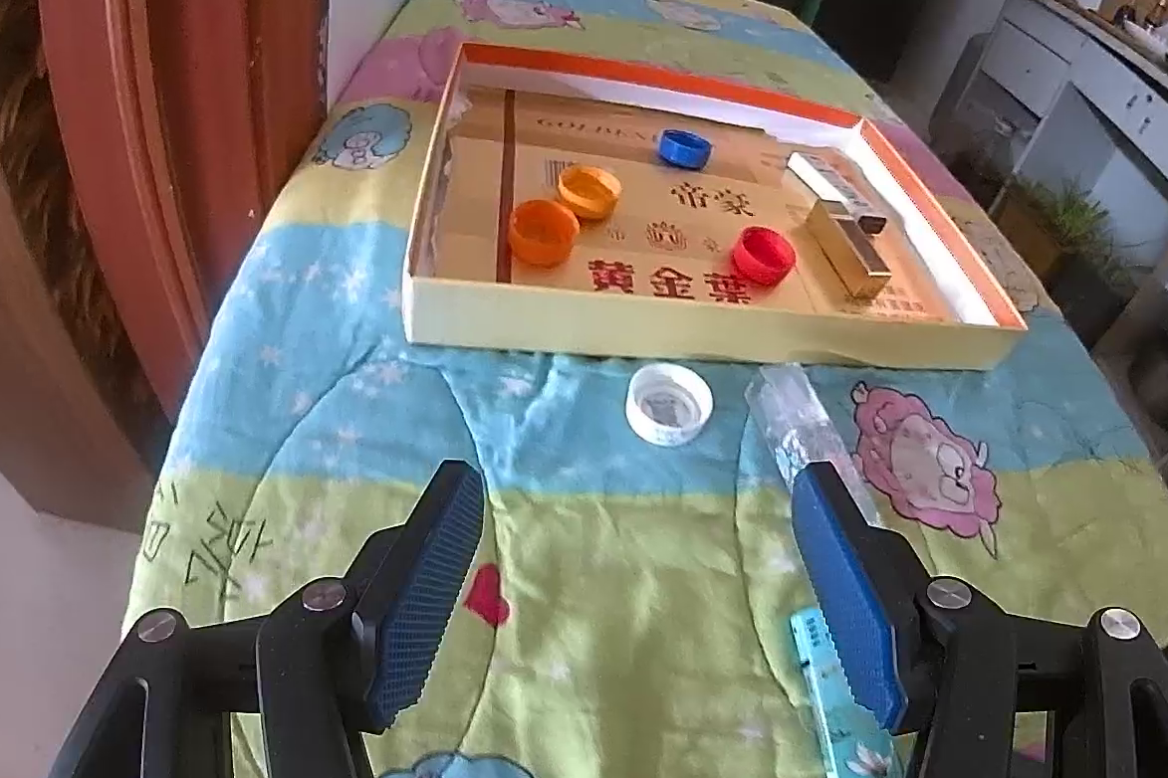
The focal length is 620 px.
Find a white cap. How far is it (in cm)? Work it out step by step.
Location: (669, 404)
Opposite edges: (627, 398), (712, 412)
Apparent size = √((712 − 627)² + (412 − 398)²) = 86 px
Physical size ≈ 3.2 cm
Distance from the camera = focal length × physical size / apparent size = 620 × 3.2 / 86 = 23.1 cm
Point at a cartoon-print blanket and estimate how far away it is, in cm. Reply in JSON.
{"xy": [654, 626], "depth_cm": 16.7}
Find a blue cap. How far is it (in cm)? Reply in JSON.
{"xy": [686, 148], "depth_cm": 33.9}
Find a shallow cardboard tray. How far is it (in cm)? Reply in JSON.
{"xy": [704, 332], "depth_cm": 23.6}
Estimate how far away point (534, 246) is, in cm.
25.5
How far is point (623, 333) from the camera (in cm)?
23.0
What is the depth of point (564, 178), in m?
0.290
